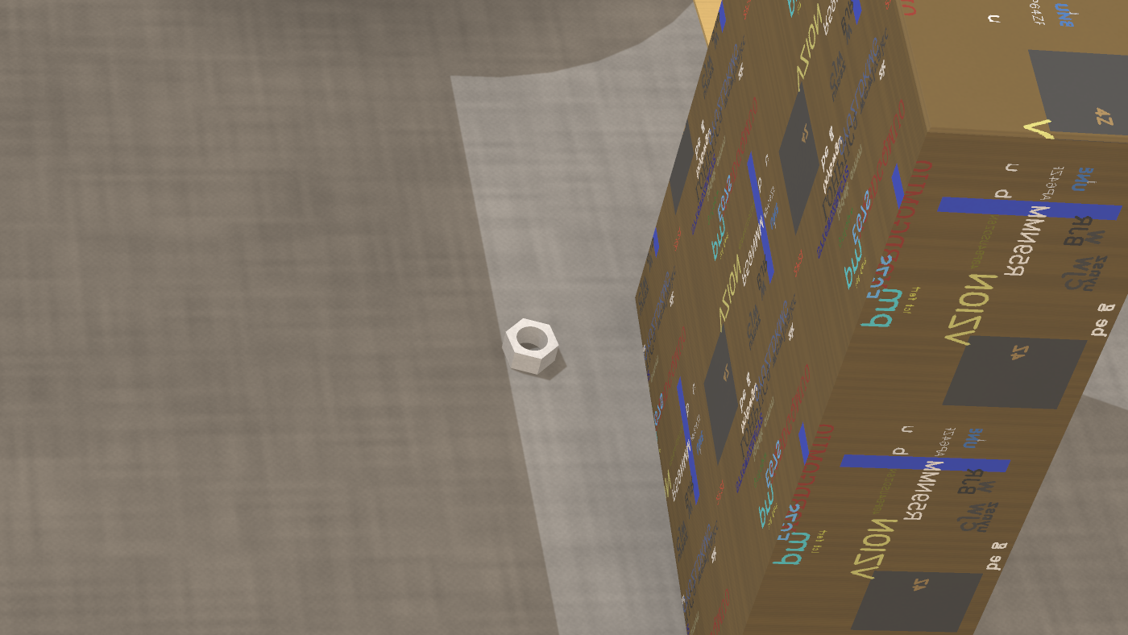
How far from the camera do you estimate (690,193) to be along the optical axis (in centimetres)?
86.9

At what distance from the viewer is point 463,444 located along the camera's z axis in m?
0.884

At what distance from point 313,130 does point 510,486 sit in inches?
5.30

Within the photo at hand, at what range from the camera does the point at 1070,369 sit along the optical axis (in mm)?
737

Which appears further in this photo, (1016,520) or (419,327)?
(419,327)

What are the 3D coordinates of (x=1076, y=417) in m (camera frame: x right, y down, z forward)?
(0.142, 0.028, 0.929)

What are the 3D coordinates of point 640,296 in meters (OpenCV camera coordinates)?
(0.021, -0.006, 0.922)

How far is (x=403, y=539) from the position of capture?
85.9 centimetres

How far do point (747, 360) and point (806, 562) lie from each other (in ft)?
0.179

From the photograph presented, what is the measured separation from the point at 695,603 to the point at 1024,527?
10.6 cm

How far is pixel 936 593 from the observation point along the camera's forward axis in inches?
31.33

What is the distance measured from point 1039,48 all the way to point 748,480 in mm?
151

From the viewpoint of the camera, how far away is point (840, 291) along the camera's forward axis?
0.730 m

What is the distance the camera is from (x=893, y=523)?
0.773 m

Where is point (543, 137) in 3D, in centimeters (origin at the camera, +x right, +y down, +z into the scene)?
(-0.6, -5.2, 96.5)

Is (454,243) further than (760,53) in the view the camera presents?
Yes

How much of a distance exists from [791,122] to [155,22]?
0.260 m

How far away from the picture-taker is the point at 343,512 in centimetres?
86.1

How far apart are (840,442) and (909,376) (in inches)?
1.00

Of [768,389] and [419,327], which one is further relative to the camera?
[419,327]

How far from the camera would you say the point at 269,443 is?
872 millimetres
